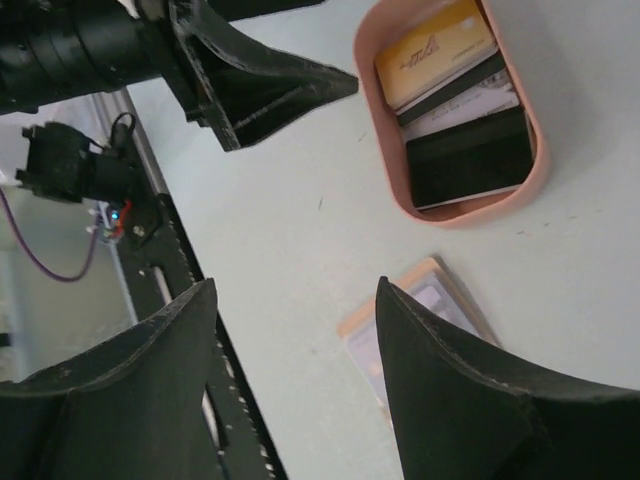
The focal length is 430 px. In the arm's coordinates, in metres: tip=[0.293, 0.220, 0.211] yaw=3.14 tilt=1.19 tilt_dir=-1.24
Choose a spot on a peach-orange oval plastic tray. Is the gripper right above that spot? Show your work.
Peach-orange oval plastic tray: pixel (397, 20)
Where the gripper would land: (474, 302)
Offset right in the image ≈ -0.035 m
Offset up in the image ≈ 0.223 m
Image right, in the arm's axes = (cos(yaw), sin(yaw)) = (cos(3.14), sin(3.14)) = (-1.000, 0.002)
Image up, in the arm's axes = (-sin(yaw), cos(yaw)) = (-0.002, -1.000)
Move = offset right * image right + offset up * image up = -0.035 * (-1.000, 0.002) + 0.223 * (-0.002, -1.000) = (0.035, -0.223) m
New position = tip + move = (0.293, 0.220) + (0.035, -0.223) = (0.328, -0.003) m
Distance to move = sqrt(0.035^2 + (-0.223)^2) = 0.226 m
Lined up (within 0.02 m)? 0.226 >= 0.02, so no
